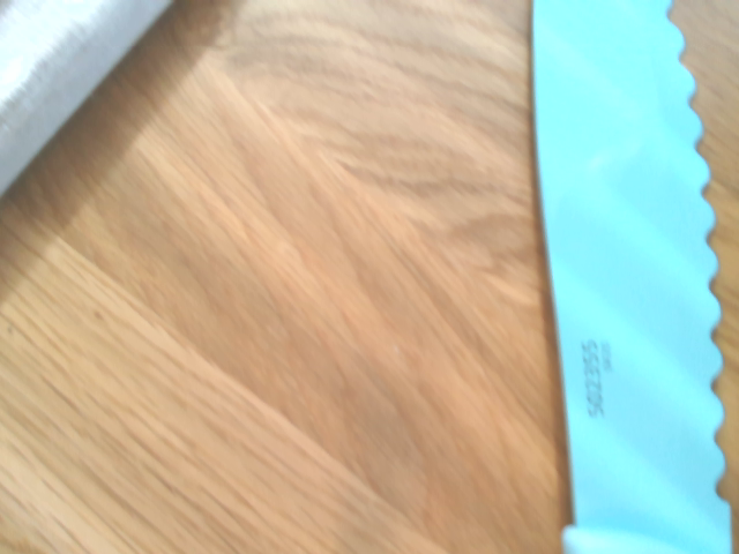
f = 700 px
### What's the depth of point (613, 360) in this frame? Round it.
14 cm.

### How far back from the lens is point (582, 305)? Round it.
15 cm.

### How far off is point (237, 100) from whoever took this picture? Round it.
15 cm.

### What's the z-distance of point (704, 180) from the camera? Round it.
15 cm.

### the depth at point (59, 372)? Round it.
15 cm.

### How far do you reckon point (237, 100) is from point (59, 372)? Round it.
7 cm.

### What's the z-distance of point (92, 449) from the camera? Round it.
14 cm.

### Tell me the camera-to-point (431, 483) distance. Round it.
15 cm.

